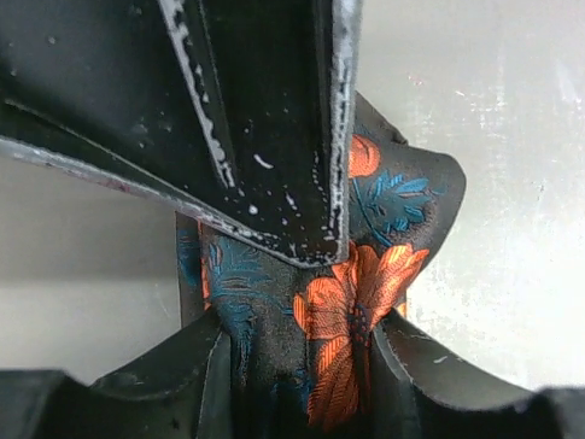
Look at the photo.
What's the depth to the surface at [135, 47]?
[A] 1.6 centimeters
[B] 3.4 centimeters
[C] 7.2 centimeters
[C] 7.2 centimeters

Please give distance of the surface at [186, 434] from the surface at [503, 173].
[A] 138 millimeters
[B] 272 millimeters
[A] 138 millimeters

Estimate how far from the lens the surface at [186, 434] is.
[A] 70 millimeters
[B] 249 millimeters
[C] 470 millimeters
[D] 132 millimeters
[A] 70 millimeters

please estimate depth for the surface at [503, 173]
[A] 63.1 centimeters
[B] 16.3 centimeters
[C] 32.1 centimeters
[B] 16.3 centimeters

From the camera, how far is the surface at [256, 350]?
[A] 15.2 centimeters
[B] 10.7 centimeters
[B] 10.7 centimeters

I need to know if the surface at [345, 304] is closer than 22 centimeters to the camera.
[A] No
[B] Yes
[B] Yes

